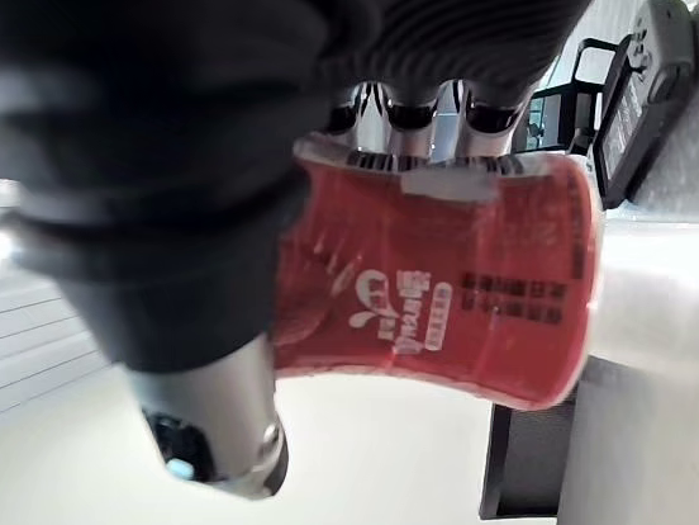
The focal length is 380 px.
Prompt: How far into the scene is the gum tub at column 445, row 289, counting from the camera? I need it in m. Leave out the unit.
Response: 0.103

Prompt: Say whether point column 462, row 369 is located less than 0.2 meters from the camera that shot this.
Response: yes

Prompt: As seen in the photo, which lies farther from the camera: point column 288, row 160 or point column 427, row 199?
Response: point column 427, row 199

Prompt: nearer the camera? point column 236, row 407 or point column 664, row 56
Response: point column 236, row 407

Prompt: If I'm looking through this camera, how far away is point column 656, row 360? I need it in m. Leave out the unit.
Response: 0.353

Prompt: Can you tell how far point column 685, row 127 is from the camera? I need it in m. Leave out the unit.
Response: 0.326

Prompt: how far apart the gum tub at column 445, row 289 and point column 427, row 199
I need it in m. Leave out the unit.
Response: 0.025

